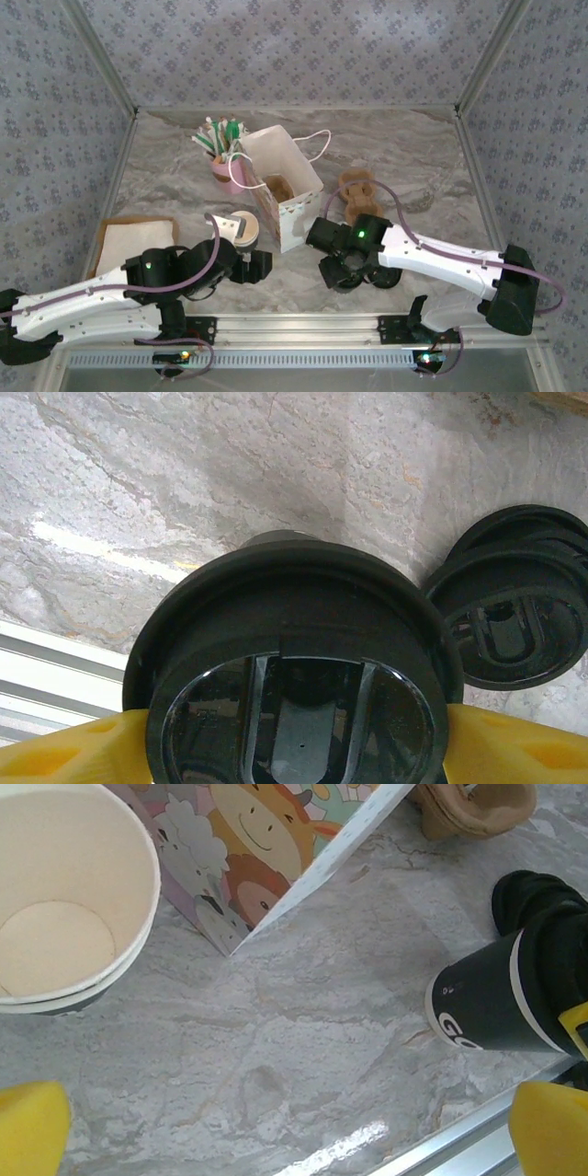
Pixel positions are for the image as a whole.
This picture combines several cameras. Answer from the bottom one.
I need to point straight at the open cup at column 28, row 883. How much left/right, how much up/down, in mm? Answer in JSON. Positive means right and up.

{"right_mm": -130, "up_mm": 2}

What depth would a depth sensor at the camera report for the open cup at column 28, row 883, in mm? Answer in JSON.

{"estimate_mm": 221}

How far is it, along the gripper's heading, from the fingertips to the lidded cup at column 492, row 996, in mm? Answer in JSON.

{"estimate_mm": 157}

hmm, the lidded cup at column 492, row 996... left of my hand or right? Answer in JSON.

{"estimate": "right"}

